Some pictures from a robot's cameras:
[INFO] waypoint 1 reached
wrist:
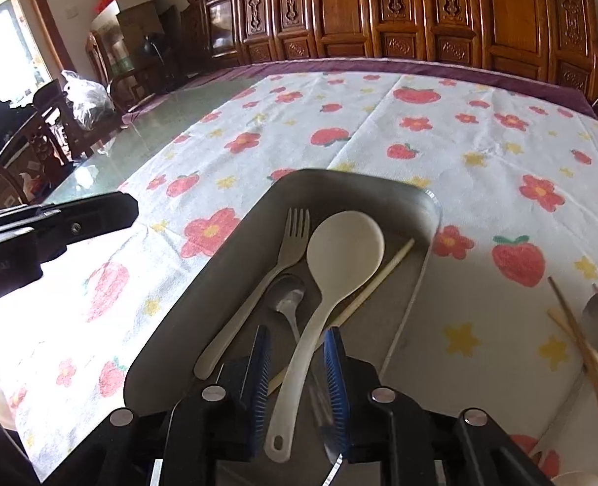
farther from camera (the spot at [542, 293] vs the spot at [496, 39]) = the spot at [496, 39]
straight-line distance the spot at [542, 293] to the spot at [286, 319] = 19.3 centimetres
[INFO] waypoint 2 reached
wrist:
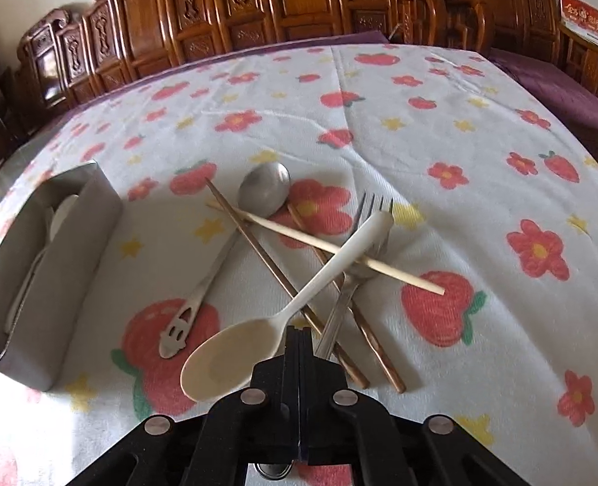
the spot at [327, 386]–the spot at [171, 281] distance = 15.3 centimetres
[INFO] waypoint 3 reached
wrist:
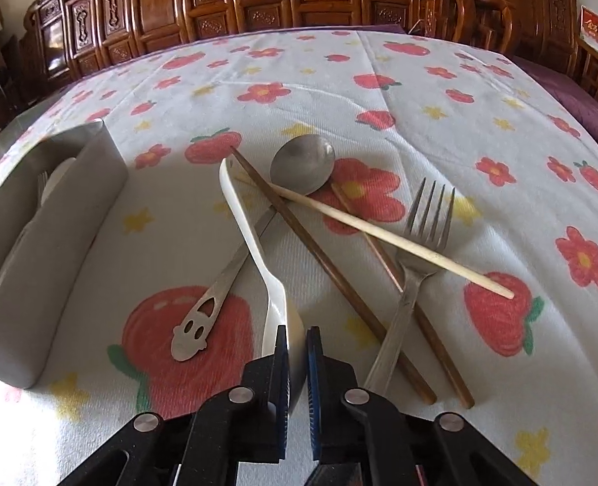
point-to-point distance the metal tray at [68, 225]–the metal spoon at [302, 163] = 16.3 centimetres
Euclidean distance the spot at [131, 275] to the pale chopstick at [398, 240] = 15.6 centimetres
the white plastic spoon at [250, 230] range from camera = 15.4 centimetres
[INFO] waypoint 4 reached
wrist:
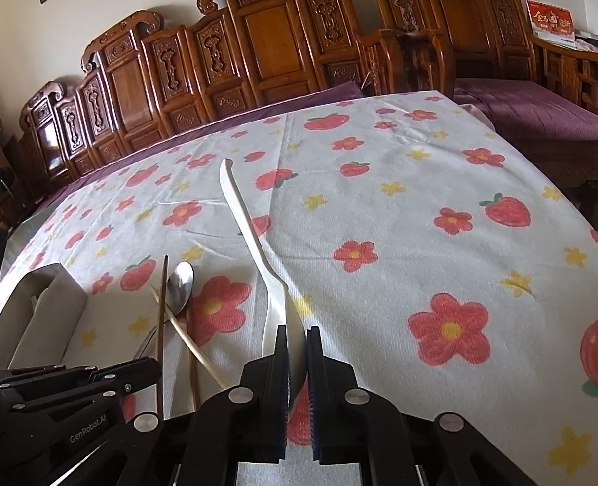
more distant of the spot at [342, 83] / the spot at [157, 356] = the spot at [342, 83]
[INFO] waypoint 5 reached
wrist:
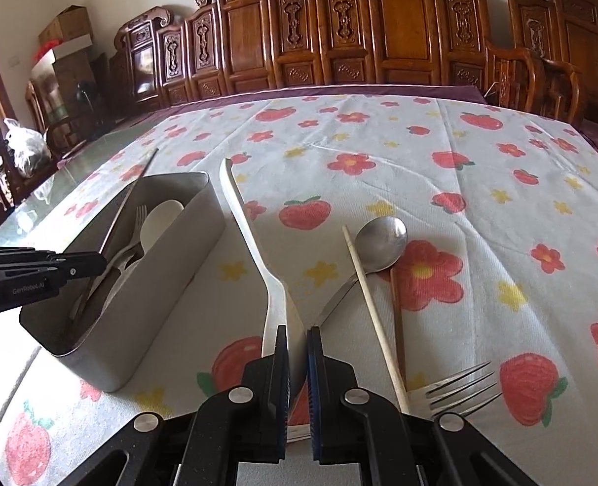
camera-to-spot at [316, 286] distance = 22.2 centimetres
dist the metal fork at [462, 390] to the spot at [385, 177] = 23.7 centimetres
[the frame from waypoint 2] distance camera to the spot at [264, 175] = 23.2 centimetres
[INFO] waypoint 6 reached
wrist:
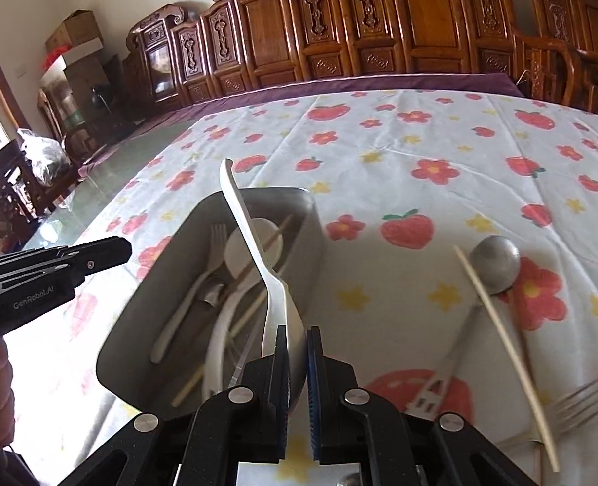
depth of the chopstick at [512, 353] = 15.8 centimetres
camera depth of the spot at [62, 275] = 12.1 centimetres
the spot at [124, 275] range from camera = 33.2 centimetres
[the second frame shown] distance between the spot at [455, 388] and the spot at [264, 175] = 19.6 centimetres
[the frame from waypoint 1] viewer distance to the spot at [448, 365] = 15.8 centimetres
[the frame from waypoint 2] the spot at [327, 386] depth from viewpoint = 8.5 centimetres
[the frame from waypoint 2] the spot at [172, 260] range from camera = 21.3 centimetres
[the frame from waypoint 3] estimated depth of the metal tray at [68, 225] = 15.9 centimetres
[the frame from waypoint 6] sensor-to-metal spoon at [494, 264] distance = 20.1 centimetres
